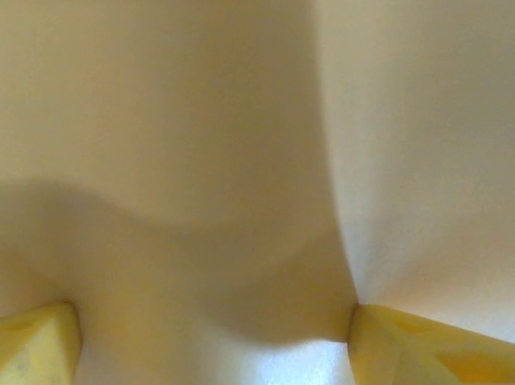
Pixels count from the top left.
**Question:** Robot, is the sheet located at (197,101) under 90 millimetres from your finger tips?
A: Yes
B: No
**Answer:** A

